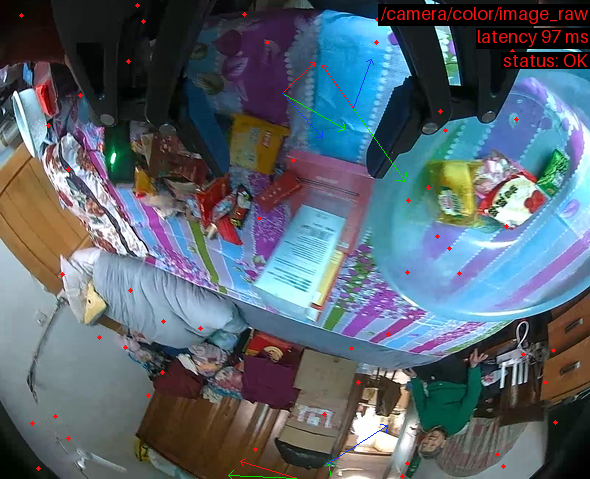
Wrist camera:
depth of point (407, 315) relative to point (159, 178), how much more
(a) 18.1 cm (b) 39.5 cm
(a) 18.1 cm
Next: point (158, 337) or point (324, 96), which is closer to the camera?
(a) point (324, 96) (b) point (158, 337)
(a) point (324, 96)
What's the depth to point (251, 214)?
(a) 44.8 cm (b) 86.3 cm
(a) 44.8 cm
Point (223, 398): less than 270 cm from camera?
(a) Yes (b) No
(a) Yes
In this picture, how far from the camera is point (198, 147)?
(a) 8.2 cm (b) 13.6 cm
(a) 8.2 cm
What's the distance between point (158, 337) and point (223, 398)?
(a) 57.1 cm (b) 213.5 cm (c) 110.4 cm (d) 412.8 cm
(c) 110.4 cm
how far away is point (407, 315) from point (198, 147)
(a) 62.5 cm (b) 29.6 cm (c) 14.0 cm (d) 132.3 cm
(a) 62.5 cm
